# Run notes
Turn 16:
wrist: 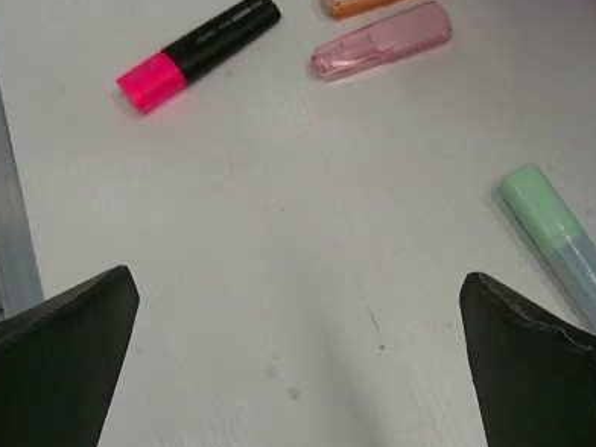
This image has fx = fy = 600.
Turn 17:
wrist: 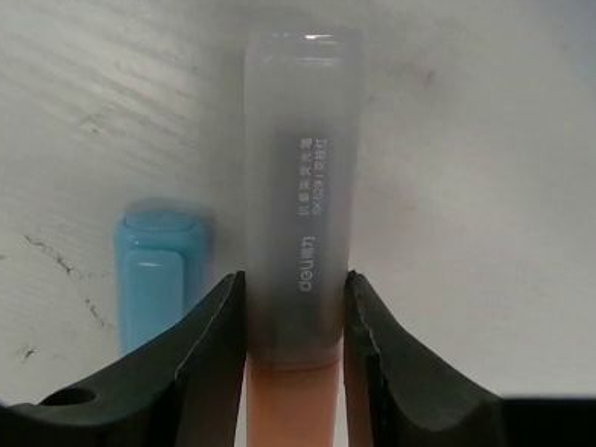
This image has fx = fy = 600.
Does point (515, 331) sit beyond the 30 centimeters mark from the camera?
No.

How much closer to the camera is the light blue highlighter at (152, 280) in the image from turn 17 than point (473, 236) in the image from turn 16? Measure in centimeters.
15.2

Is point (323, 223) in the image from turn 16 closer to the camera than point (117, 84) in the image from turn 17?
No.

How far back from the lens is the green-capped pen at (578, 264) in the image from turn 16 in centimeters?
28.2

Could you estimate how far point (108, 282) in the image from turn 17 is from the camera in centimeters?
17.4

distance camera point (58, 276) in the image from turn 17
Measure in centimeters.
17.1

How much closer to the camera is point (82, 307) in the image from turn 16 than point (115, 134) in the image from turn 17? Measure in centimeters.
3.2

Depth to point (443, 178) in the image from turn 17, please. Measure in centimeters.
16.5

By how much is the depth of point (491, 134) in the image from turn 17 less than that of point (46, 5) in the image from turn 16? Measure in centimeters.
23.2

